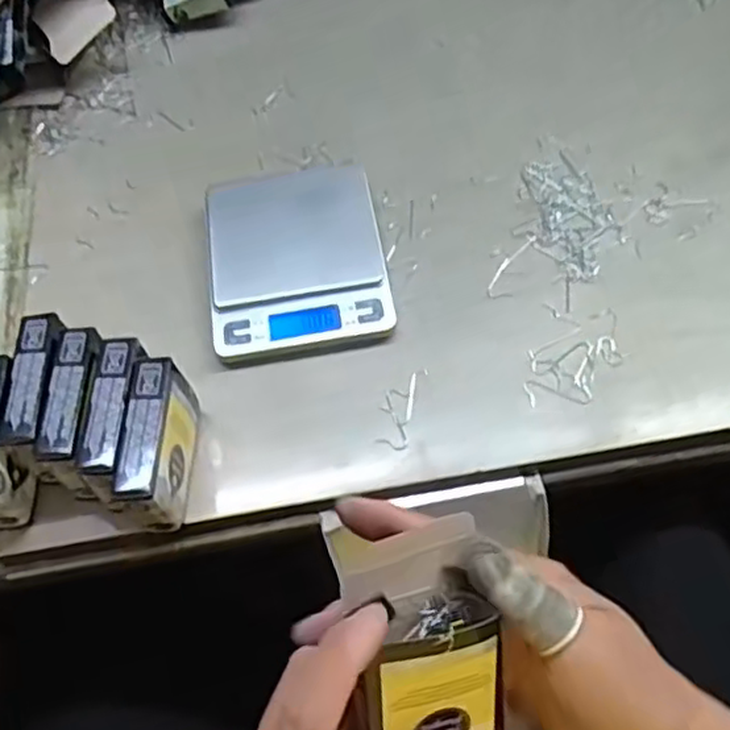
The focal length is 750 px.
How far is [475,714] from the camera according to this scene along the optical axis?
27.8 centimetres

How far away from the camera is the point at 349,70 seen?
546 millimetres

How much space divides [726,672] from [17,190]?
0.537 metres

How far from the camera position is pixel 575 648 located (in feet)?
0.864

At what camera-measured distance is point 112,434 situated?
0.353 metres

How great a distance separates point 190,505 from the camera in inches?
15.29

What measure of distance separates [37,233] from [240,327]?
0.170 m

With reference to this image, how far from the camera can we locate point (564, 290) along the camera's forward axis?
0.441 m

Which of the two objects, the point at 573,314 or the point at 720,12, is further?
the point at 720,12

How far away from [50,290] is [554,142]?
13.34 inches

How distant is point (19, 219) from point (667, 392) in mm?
421

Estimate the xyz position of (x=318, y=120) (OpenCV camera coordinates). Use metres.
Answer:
(-0.033, -0.172, 0.528)

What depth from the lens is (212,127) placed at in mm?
527

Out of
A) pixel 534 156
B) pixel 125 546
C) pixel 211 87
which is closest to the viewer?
pixel 125 546

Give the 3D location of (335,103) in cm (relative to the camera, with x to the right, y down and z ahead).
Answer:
(-2.1, -18.6, 53.4)

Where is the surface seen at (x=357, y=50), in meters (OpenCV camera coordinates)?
(-0.005, -0.233, 0.556)

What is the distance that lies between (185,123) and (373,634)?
407 millimetres

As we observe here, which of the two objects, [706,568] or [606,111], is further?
[606,111]

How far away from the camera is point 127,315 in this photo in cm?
45.2

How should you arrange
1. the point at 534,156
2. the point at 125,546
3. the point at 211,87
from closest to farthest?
the point at 125,546 → the point at 534,156 → the point at 211,87

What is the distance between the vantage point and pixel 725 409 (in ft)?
1.315
